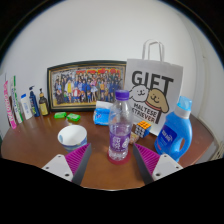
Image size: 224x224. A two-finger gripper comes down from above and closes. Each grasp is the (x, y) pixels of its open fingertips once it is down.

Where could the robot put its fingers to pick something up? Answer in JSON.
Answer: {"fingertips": [[73, 122], [80, 116]]}

